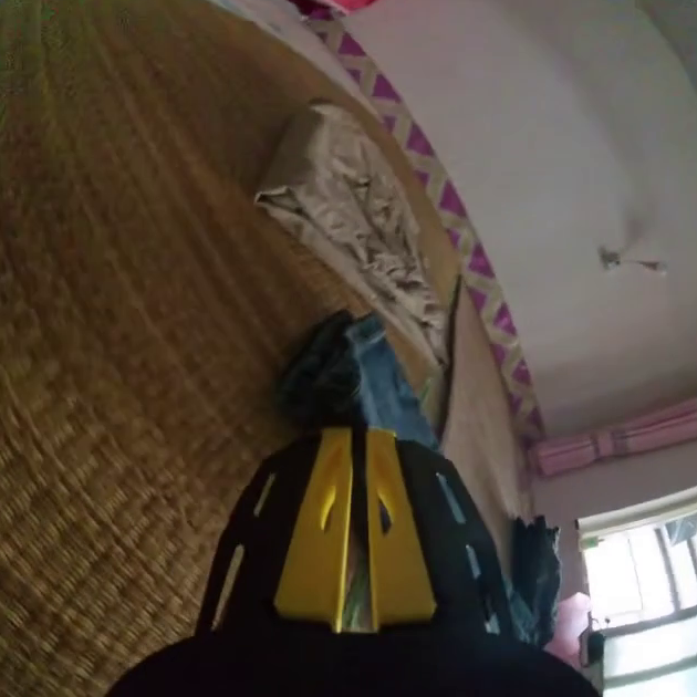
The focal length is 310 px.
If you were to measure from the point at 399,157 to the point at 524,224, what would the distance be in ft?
2.719

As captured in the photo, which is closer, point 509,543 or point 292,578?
point 292,578

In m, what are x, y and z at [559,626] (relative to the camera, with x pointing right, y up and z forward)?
(0.882, -1.085, 0.737)

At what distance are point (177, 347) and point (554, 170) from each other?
2.102 metres

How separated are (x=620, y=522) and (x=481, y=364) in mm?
1457

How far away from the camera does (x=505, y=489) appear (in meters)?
0.898

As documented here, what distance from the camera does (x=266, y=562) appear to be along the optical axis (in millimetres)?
60

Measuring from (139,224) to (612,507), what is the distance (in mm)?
2308

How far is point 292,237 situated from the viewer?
0.311 m

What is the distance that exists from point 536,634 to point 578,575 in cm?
99.5

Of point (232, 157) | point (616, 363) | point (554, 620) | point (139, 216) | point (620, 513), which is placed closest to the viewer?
point (139, 216)

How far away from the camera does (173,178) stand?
0.669ft

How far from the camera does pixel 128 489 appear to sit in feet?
0.357

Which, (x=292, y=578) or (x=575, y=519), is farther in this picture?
(x=575, y=519)

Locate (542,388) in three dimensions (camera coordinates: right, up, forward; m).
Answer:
(1.376, -0.226, 1.952)

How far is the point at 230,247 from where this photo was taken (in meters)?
0.231

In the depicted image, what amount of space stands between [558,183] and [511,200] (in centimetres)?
31.1

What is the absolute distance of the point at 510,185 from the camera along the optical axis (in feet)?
5.223

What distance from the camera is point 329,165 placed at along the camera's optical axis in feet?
1.217

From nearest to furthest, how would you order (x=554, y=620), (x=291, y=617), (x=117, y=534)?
(x=291, y=617) → (x=117, y=534) → (x=554, y=620)

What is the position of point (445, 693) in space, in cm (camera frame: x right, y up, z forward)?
(1.5, -5.4, 2.8)

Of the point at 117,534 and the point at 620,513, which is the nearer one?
the point at 117,534

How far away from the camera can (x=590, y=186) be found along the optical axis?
4.615 feet
